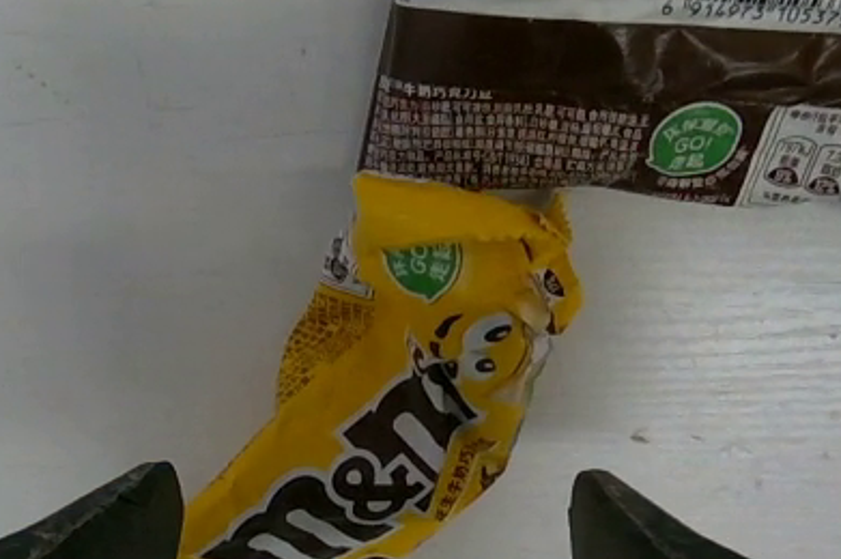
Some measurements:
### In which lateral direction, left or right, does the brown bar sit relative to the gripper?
Right, as far as I can tell.

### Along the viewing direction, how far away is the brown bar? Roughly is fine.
That's 139 mm.

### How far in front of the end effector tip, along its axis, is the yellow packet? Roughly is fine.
Close to 16 mm.

